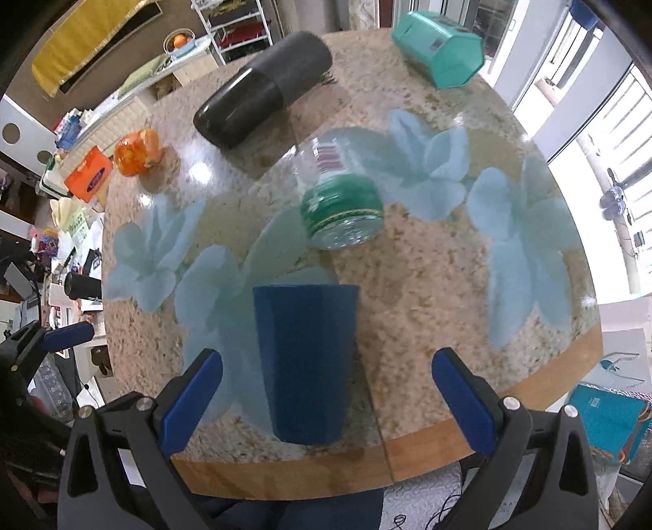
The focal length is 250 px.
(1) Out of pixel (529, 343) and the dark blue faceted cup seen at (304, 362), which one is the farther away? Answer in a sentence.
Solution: Of pixel (529, 343) and the dark blue faceted cup seen at (304, 362), the camera is farther from pixel (529, 343).
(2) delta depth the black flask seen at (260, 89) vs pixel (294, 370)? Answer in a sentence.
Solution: From the camera, the black flask seen at (260, 89) is more distant than pixel (294, 370) by 5.4 centimeters.
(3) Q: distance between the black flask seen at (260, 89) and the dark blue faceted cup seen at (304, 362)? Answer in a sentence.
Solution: The 3D distance between the black flask seen at (260, 89) and the dark blue faceted cup seen at (304, 362) comes to 26.1 centimeters.
